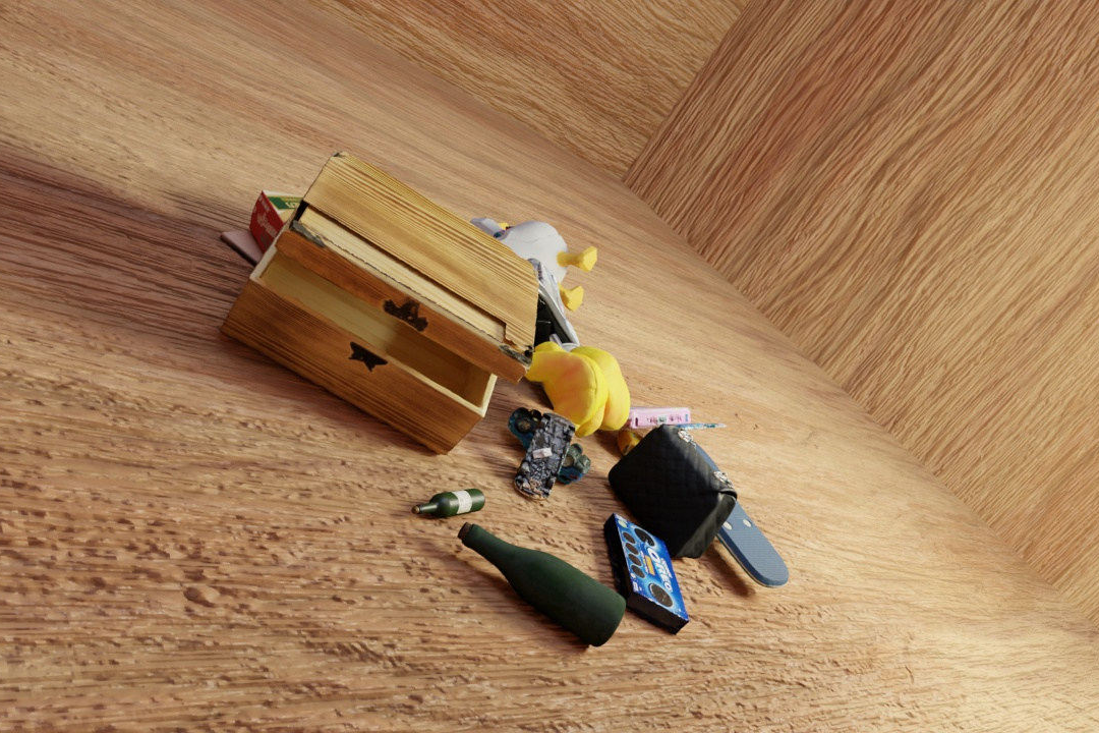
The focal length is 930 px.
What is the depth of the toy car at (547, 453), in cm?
110.9
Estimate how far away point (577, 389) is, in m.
1.171
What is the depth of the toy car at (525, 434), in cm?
116.8
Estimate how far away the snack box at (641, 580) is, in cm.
107.5
